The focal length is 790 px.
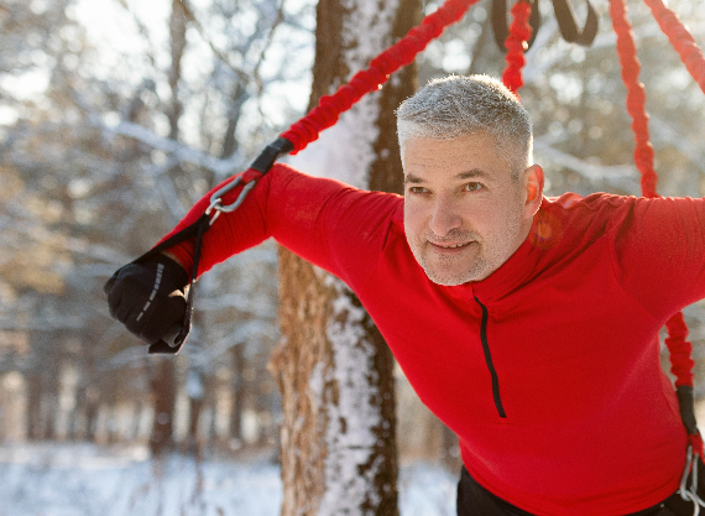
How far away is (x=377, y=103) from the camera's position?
3.38m

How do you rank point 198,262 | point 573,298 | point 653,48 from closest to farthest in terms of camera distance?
point 573,298 < point 198,262 < point 653,48

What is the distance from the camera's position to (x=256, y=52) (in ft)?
34.9

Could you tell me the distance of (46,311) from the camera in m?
26.7

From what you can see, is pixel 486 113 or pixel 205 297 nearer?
pixel 486 113

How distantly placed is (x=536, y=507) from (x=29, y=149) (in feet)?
48.0

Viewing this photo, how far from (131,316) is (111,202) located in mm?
13121

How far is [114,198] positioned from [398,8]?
39.3 ft

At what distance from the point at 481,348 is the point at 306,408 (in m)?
1.54

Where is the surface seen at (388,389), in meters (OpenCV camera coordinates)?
(0.16, 0.56, 3.32)

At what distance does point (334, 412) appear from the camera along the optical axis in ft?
10.6

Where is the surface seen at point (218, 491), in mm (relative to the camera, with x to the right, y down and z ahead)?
(-1554, 2788, 9576)

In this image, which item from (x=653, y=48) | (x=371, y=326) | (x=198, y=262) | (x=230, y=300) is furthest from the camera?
(x=230, y=300)

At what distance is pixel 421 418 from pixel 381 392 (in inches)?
1044

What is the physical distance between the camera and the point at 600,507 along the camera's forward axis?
201 cm

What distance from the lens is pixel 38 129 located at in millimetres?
13875

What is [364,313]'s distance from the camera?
3234mm

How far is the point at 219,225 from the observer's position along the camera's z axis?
2.31 meters

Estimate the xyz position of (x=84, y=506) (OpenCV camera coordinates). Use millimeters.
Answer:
(-2699, 2577, 8535)

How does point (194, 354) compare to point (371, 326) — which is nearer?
point (371, 326)

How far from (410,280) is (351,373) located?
127cm

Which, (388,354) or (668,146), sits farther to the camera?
(668,146)

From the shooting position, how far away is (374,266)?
2125 millimetres
